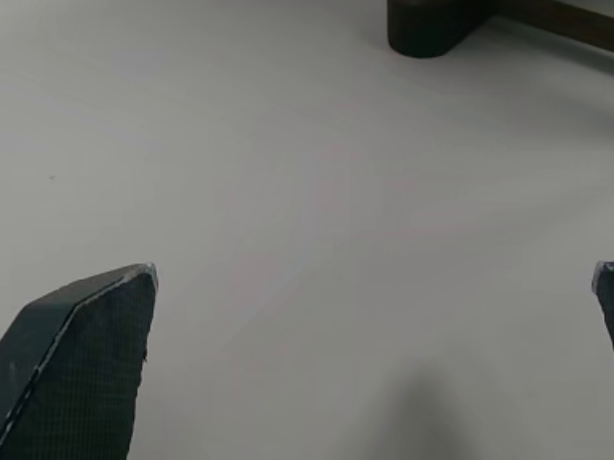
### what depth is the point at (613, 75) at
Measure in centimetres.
Approx. 19.9 centimetres.

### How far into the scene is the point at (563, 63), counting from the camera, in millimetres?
Approx. 207 millimetres.

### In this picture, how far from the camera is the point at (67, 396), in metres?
Approx. 0.070 metres.

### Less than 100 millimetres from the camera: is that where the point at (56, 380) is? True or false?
True.

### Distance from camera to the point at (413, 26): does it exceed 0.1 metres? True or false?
True.

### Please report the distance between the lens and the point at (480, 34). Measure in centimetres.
Approx. 22.4 centimetres.

